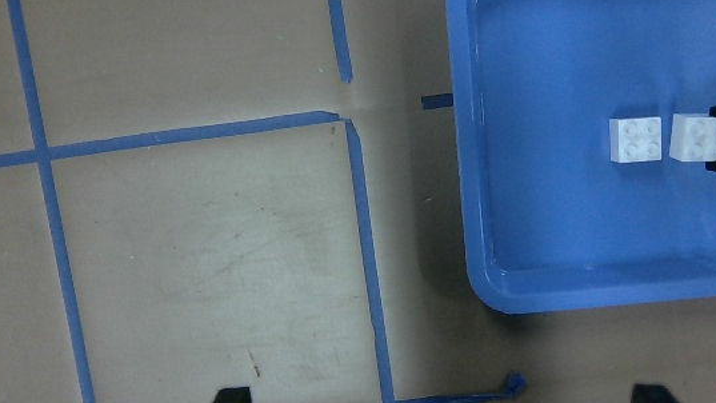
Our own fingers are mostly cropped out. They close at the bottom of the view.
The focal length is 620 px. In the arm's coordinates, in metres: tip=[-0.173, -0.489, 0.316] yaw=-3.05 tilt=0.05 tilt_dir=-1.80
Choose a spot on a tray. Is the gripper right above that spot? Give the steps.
Tray: at (542, 115)
Where the gripper would land: (410, 216)
Gap right in the picture ≈ 0.103 m
Gap up in the picture ≈ 0.077 m
Picture right, in the arm's axes = (cos(yaw), sin(yaw)) = (cos(-3.05), sin(-3.05)) = (-0.996, -0.091)
Picture up, in the arm's axes = (-sin(yaw), cos(yaw)) = (0.091, -0.996)
Move = gap right × picture right + gap up × picture up = 0.103 × (-0.996, -0.091) + 0.077 × (0.091, -0.996) = (-0.096, -0.086) m
Goal = tip + move = (-0.173, -0.489) + (-0.096, -0.086) = (-0.269, -0.575) m
Length of the move = √((-0.096)² + (-0.086)²) = 0.129 m
Lined up (within 0.02 m)? 0.129 ≥ 0.02, so no
